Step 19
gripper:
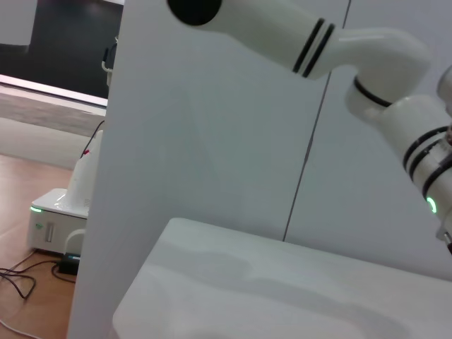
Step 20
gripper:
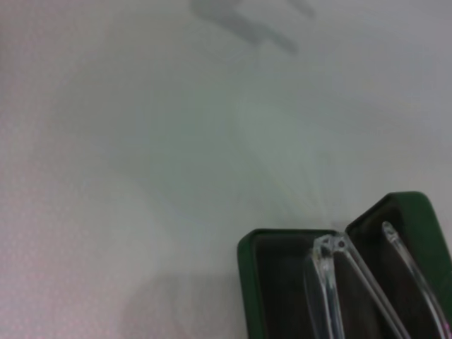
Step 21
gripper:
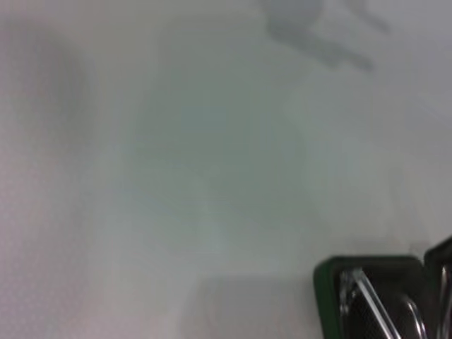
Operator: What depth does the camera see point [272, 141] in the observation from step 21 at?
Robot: 10.8 inches.
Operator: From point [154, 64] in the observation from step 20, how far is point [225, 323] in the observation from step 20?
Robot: 6.3 inches.
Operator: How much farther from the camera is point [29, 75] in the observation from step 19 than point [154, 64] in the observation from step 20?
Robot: 184.9 inches.
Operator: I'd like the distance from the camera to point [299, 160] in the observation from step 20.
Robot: 11.2 inches.
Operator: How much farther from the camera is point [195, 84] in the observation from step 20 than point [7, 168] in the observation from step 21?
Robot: 2.5 inches.
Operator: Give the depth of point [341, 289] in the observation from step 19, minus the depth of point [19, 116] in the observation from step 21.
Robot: 16.6 inches.
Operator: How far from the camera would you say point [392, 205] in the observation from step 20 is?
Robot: 7.7 inches.
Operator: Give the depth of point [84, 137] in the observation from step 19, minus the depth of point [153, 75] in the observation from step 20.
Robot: 169.2 inches.
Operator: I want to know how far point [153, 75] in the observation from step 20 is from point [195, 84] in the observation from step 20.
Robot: 1.1 inches.
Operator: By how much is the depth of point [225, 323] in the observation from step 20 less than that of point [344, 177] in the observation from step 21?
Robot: 2.5 inches.
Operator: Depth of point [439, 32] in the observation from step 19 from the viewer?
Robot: 28.9 inches.
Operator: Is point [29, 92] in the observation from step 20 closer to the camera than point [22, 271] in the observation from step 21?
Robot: No.
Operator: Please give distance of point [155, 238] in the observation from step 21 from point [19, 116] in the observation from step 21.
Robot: 3.8 inches.
